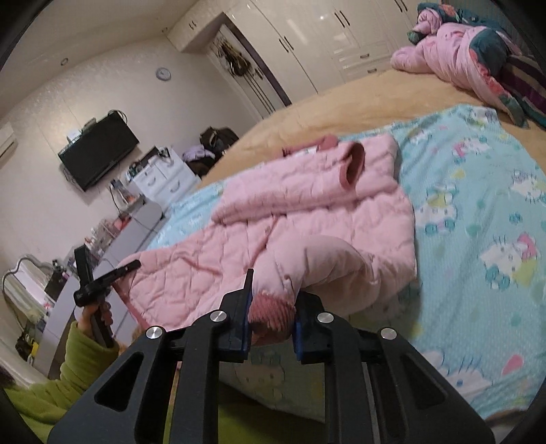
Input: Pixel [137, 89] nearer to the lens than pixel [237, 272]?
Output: No
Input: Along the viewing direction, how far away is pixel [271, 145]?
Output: 97.4 cm
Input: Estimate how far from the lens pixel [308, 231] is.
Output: 35.9 cm
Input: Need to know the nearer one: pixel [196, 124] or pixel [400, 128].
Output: Pixel [400, 128]
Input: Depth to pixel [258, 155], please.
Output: 97.3 cm
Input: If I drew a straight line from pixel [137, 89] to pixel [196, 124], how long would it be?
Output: 98.8 cm
